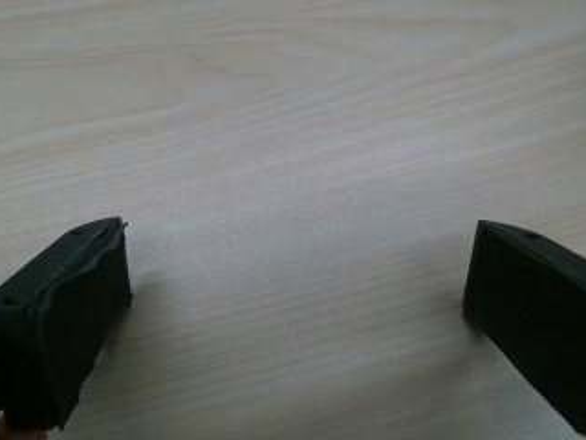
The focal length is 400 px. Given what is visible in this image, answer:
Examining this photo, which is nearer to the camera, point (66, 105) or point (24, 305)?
point (24, 305)

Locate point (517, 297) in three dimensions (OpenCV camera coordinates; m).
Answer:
(0.042, 0.015, 0.078)

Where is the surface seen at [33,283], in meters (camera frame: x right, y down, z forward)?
(-0.042, 0.010, 0.060)

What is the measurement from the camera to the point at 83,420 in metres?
0.086

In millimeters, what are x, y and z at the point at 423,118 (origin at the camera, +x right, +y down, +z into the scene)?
(42, -33, 133)

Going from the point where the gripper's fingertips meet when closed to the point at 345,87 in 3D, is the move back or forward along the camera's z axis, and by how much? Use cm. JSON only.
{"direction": "forward", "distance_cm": 2.3}

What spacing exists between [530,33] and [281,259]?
0.131m

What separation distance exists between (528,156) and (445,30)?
0.196ft

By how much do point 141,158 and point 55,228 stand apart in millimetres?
32

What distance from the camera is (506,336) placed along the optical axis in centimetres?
8.1

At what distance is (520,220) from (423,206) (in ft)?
0.089

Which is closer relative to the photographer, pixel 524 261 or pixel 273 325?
pixel 524 261

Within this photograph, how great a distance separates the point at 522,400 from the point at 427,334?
0.024m

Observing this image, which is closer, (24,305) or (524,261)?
(24,305)

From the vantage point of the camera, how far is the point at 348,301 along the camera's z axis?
0.337 ft

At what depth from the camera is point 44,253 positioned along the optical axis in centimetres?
7.0

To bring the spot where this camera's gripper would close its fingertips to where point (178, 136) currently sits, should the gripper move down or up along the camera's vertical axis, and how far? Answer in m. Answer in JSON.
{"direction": "up", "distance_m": 0.034}

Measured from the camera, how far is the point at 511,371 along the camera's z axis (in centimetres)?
9.8

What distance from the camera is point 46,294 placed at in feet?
0.193

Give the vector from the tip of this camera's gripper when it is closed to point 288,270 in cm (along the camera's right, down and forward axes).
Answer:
(-0.2, 0.6, -0.8)

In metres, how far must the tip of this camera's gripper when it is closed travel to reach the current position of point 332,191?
0.019

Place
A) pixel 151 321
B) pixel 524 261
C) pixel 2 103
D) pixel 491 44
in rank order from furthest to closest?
pixel 491 44 > pixel 2 103 > pixel 151 321 > pixel 524 261

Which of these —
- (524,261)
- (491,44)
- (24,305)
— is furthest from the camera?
(491,44)

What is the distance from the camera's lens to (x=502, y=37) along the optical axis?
0.503 feet

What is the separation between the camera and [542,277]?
0.238 ft

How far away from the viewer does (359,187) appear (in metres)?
0.119

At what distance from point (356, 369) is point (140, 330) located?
2.10 inches
